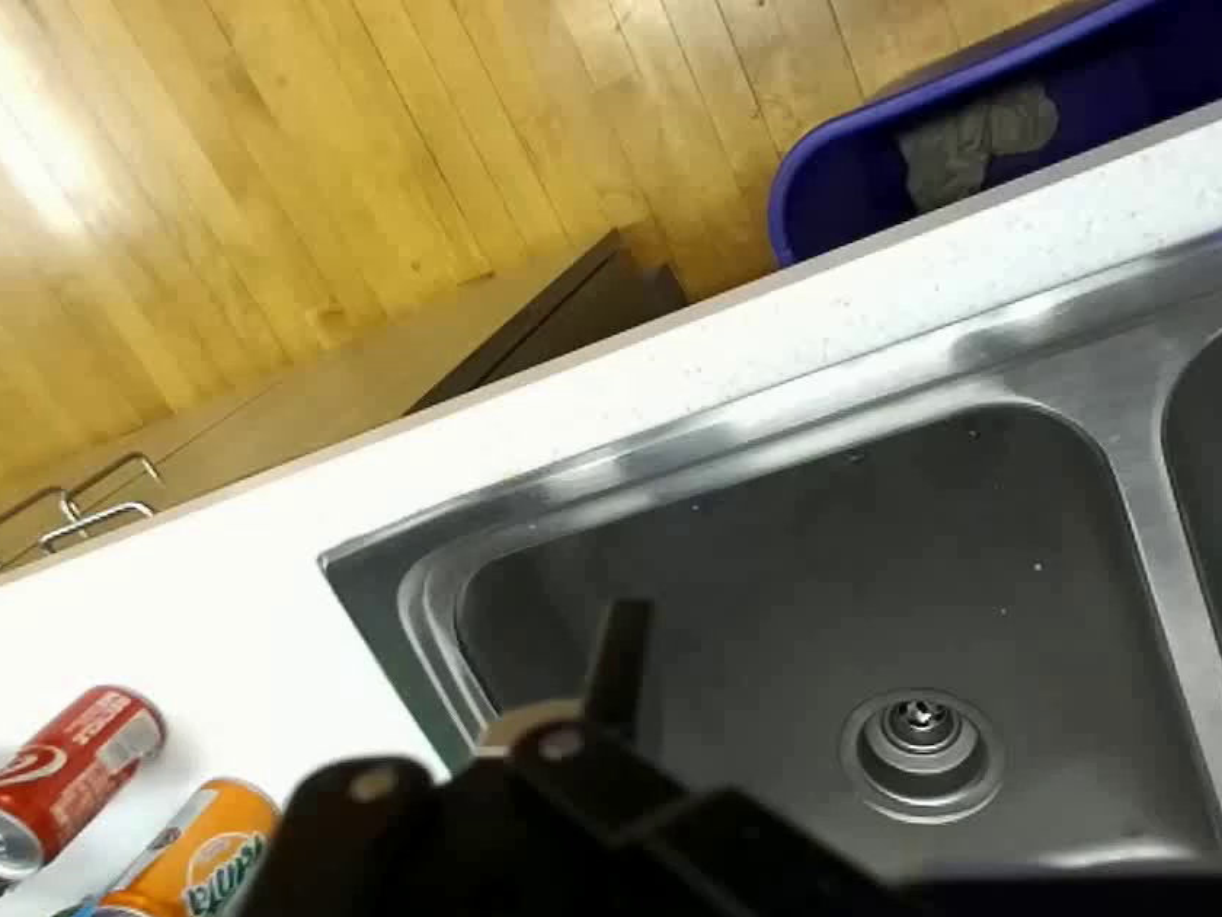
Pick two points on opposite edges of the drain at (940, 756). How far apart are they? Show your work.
Real size ≈ 11.2 cm
Edges: (839, 750), (1002, 761)
Size in pixels = √((1002 − 839)² + (761 − 750)²) = 163 px
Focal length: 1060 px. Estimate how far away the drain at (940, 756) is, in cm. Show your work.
Distance = focal length × real size / size in pixels = 1060 × 11.2 / 163 = 72.8 cm
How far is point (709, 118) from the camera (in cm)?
125.0
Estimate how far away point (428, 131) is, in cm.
131.4
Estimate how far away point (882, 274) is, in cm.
44.6
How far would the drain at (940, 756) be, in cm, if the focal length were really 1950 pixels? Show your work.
Distance = focal length × real size / size in pixels = 1950 × 11.2 / 163 = 134.0 cm
